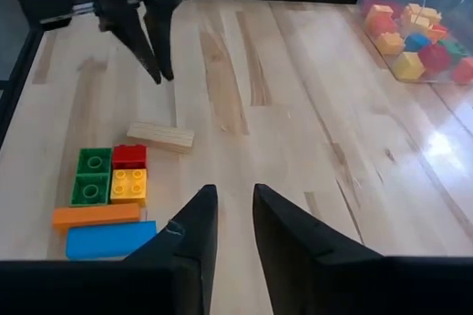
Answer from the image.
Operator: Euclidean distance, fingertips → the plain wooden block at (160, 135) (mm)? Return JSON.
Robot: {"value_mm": 244}
